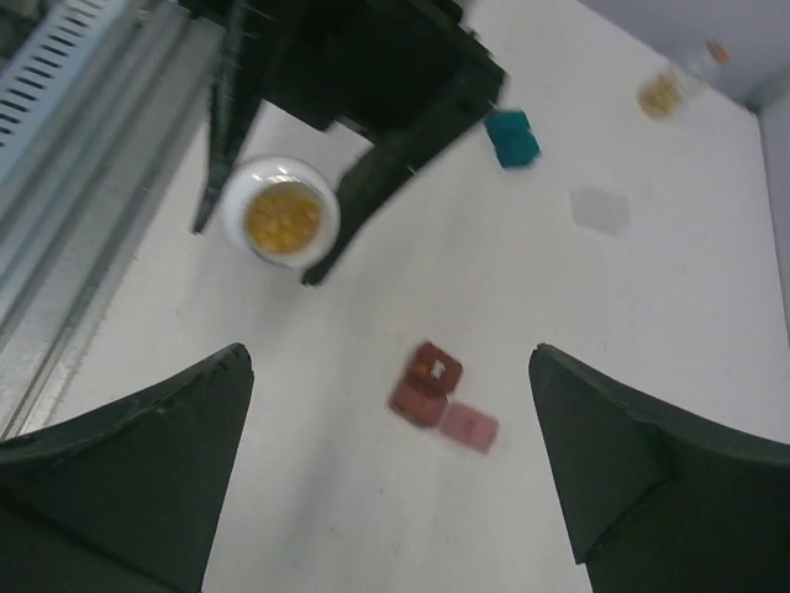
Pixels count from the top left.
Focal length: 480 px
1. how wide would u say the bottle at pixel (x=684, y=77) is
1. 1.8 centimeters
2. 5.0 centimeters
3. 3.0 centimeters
2
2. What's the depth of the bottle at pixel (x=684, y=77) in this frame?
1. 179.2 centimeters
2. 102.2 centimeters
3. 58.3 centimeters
3
